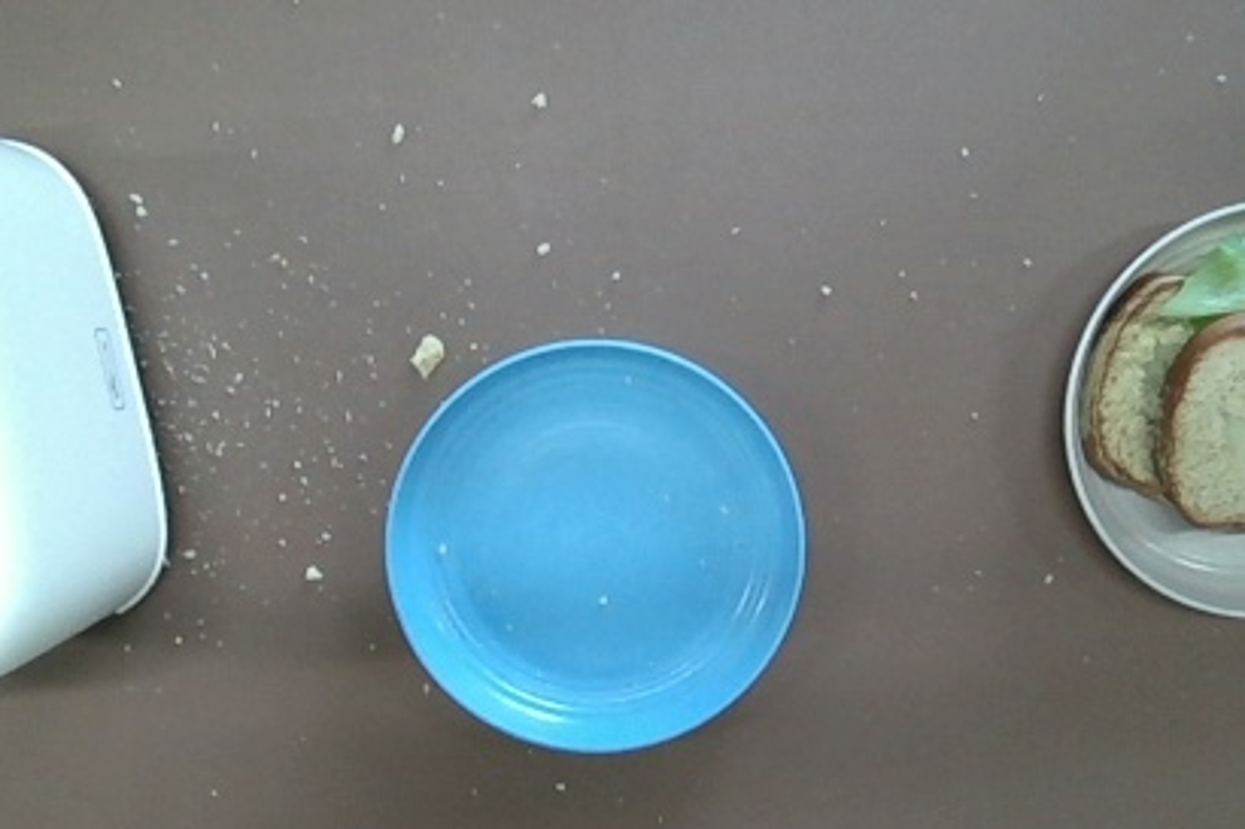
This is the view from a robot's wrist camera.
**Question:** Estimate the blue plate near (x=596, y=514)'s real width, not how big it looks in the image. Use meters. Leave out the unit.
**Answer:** 0.197

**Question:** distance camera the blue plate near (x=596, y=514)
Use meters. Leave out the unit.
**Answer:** 0.572

